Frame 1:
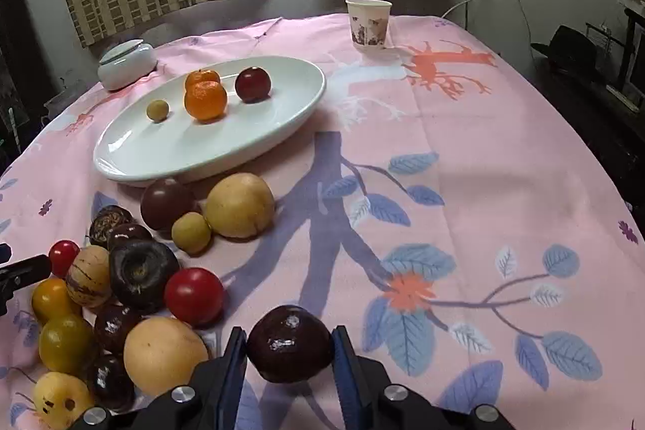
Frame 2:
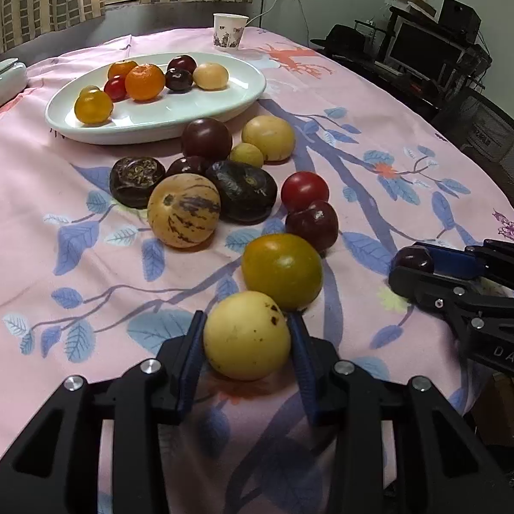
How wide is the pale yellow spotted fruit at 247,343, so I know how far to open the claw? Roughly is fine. 3 centimetres.
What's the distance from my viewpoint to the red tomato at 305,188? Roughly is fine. 16 centimetres.
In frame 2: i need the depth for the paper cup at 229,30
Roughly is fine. 39 centimetres.
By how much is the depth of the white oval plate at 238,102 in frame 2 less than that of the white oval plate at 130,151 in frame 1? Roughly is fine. 9 centimetres.
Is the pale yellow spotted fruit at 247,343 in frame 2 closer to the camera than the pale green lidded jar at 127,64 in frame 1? Yep.
